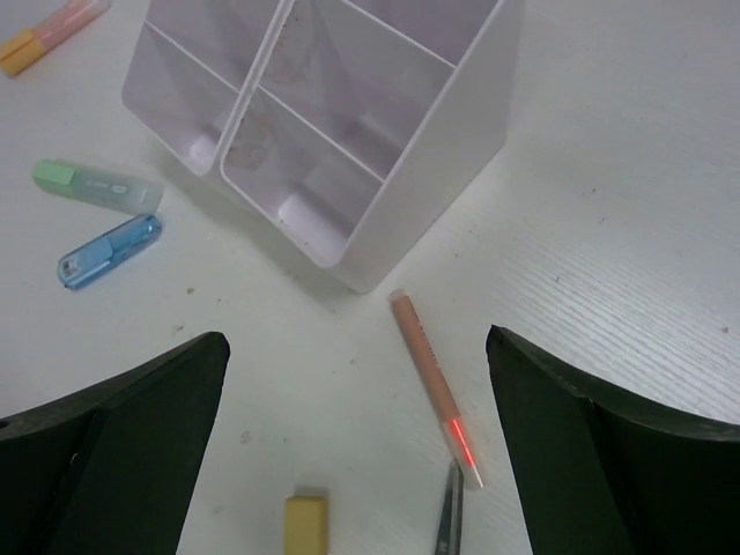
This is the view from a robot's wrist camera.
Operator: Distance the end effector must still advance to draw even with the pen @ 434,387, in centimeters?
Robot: It's 3.8cm.
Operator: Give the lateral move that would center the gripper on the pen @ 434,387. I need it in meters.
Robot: Close to 0.040m right.
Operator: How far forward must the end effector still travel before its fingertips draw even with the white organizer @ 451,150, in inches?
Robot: The white organizer @ 451,150: 4.6in.
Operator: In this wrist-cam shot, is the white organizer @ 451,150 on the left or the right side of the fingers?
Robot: Should be right.
